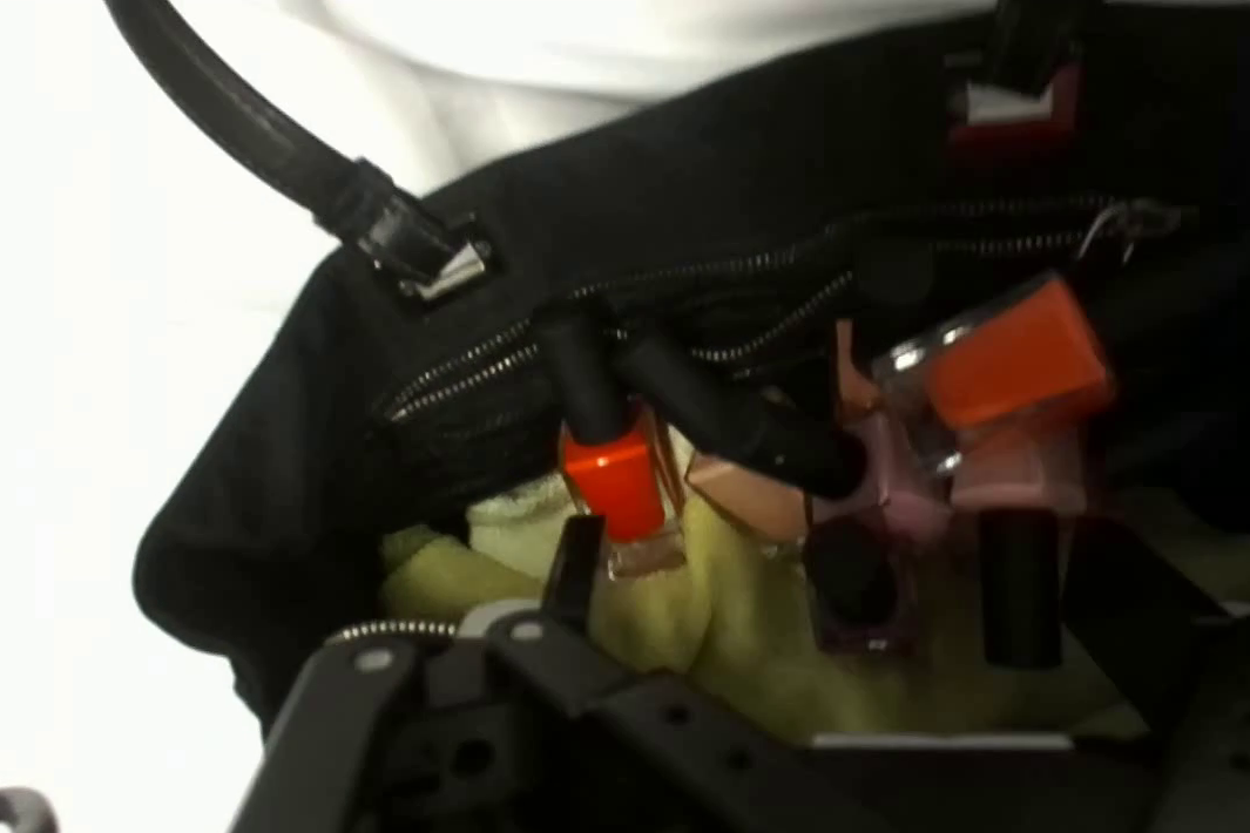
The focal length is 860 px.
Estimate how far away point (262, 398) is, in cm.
17.9
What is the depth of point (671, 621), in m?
0.23
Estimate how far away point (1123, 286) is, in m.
0.19
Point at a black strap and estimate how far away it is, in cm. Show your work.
Position in the image: (358, 205)
Opposite edges: (250, 170), (291, 119)
Size in the image = sqrt((291 - 250)^2 + (170 - 119)^2) = 65 px
True size: about 1.3 cm
Distance from the camera = focal length * true size / size in the image = 860 * 1.3 / 65 = 17.2 cm
